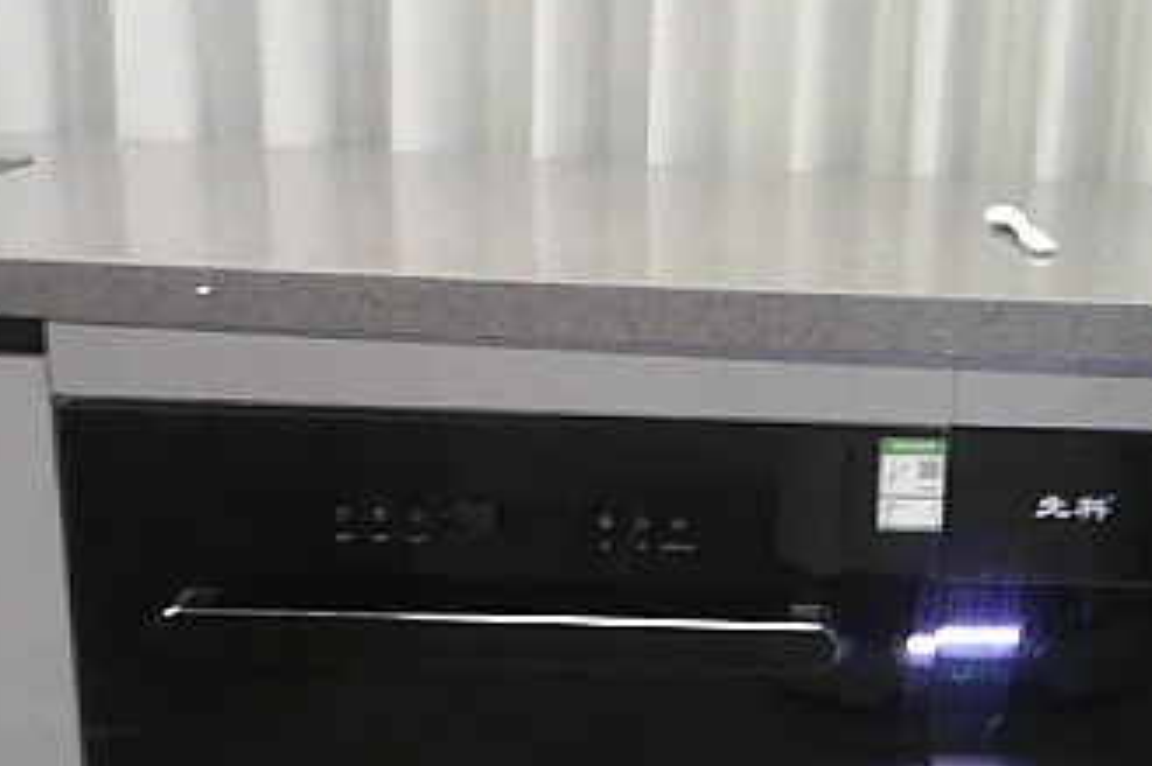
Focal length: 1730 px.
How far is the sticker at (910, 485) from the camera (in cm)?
119.2
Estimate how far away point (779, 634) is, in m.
1.17
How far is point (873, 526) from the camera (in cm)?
117.1
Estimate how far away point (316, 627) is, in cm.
116.9
